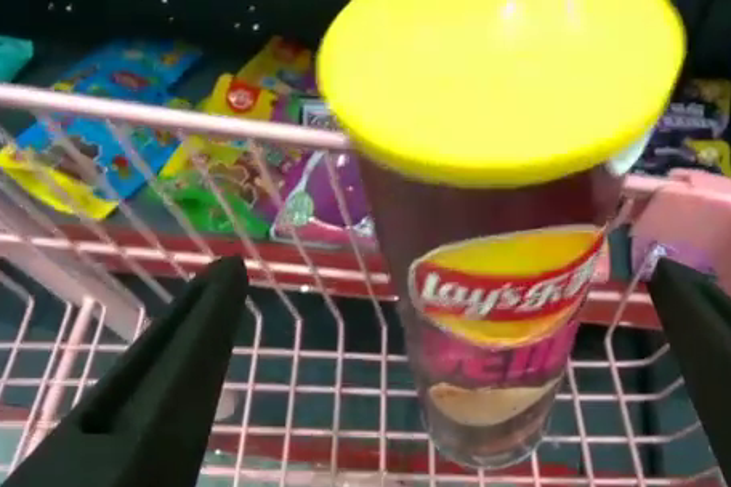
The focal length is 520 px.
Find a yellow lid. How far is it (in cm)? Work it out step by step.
Position in the image: (489, 93)
Edge pixels: (323, 93), (669, 93)
Apparent span = 669 − 323 = 346 px
Real span ≈ 5.9 cm
Distance = focal length × real span ÷ apparent span = 520 × 5.9 ÷ 346 = 8.9 cm
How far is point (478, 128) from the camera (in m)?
0.09
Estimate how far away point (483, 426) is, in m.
0.18
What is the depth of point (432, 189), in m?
0.09
